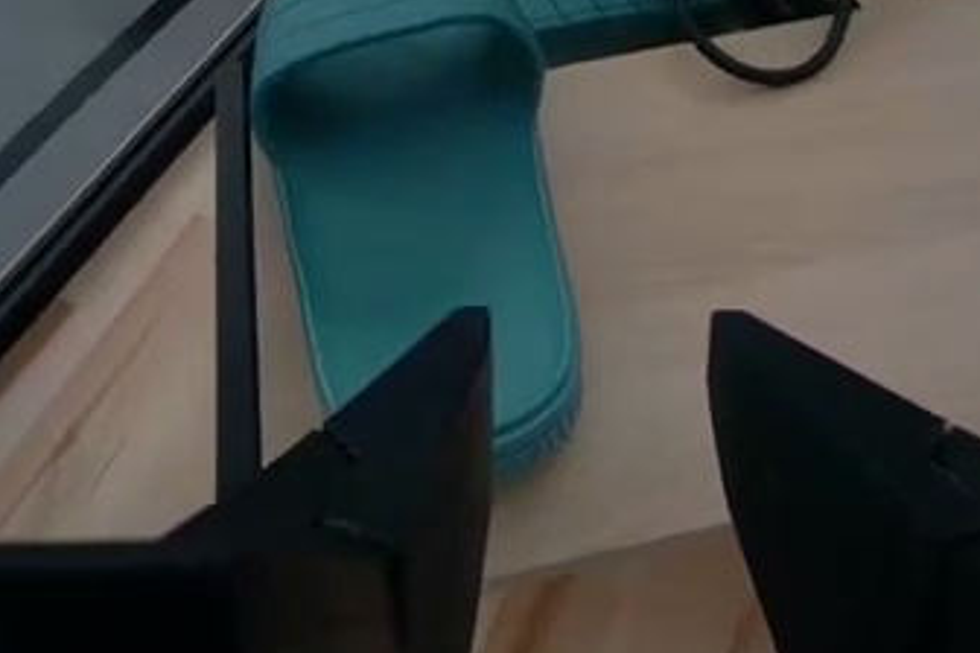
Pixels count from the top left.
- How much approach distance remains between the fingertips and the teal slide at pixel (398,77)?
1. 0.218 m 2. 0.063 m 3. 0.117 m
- 1. 0.218 m
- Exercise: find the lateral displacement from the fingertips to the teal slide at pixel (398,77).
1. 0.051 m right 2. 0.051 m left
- 2. 0.051 m left
